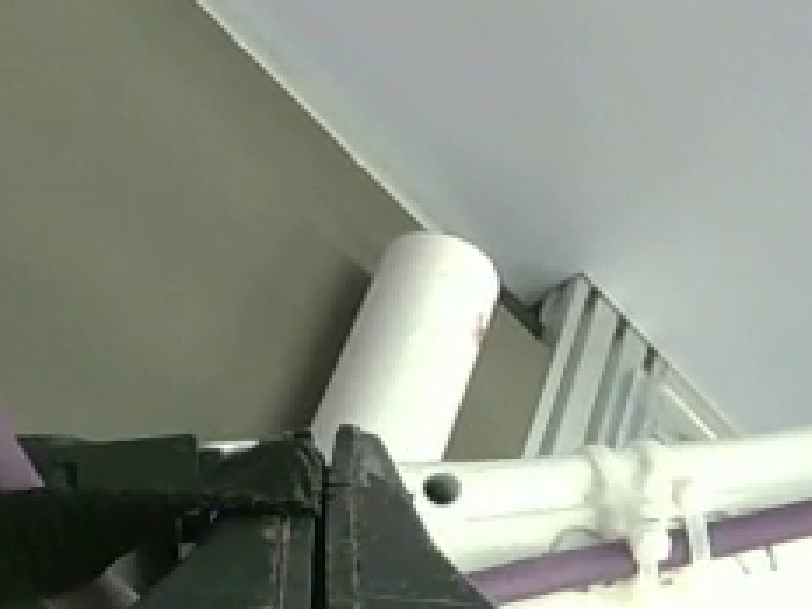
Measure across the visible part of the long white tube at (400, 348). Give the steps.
True size ≈ 6.3 cm
Endpoints: (351, 331), (470, 373)
Apparent size = sqrt((470 - 351)^2 + (373 - 331)^2) = 126 px
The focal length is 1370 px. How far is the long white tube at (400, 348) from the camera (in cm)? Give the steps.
Depth = focal length * true size / apparent size = 1370 * 6.3 / 126 = 68.5 cm
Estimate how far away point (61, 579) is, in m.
0.129
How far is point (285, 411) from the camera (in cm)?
68.2
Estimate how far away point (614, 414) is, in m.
0.860
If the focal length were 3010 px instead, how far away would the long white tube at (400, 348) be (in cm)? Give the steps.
Depth = focal length * true size / apparent size = 3010 * 6.3 / 126 = 150.5 cm
